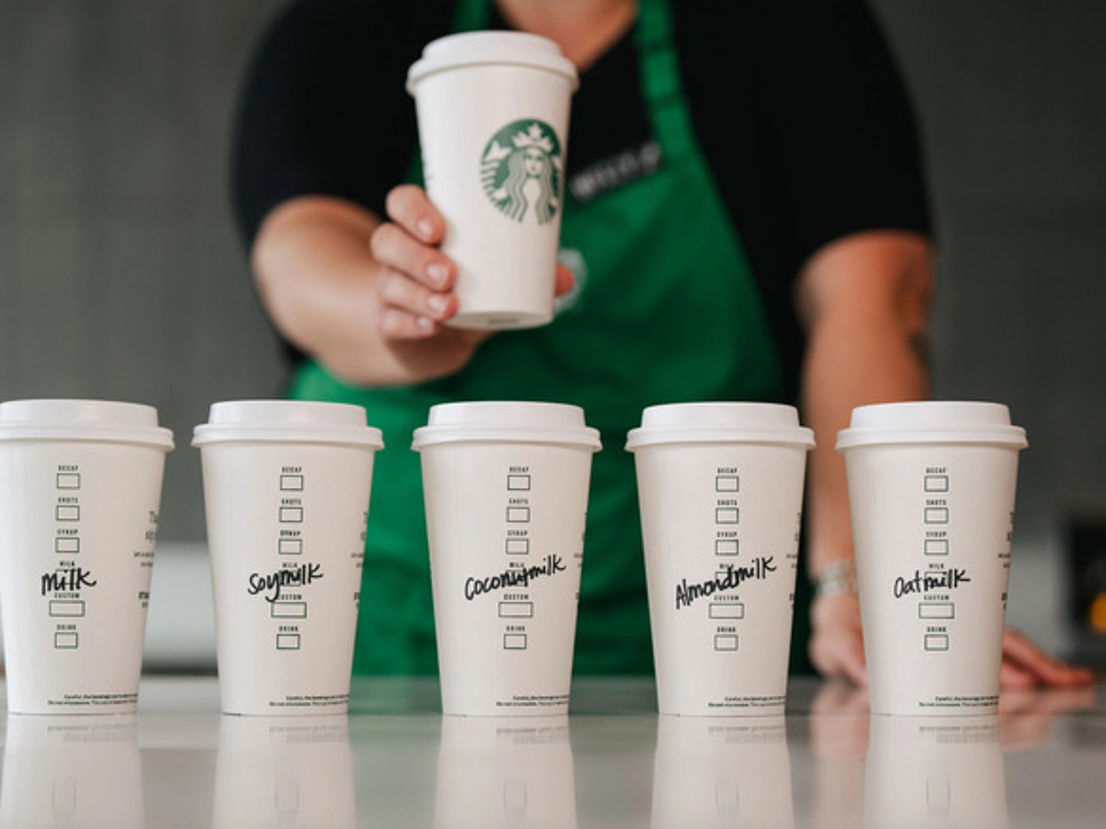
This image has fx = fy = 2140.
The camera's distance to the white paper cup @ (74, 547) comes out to 104.1cm.
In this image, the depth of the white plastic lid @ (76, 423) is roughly 103.8cm.
